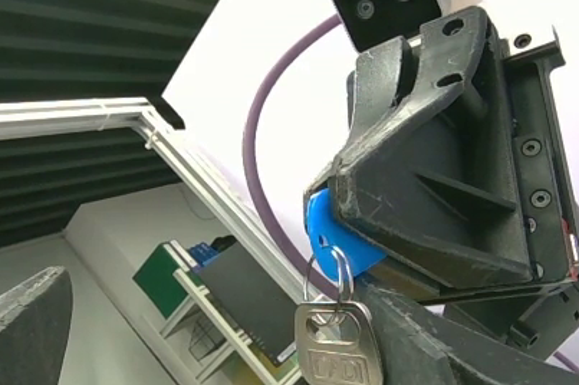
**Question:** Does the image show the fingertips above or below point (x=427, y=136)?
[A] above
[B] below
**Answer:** B

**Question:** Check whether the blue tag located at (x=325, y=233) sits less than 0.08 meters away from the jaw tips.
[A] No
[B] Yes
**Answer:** B

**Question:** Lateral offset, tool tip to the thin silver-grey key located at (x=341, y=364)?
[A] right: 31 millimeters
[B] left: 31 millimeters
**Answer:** A

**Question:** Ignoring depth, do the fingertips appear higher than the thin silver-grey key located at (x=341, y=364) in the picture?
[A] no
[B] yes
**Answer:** B

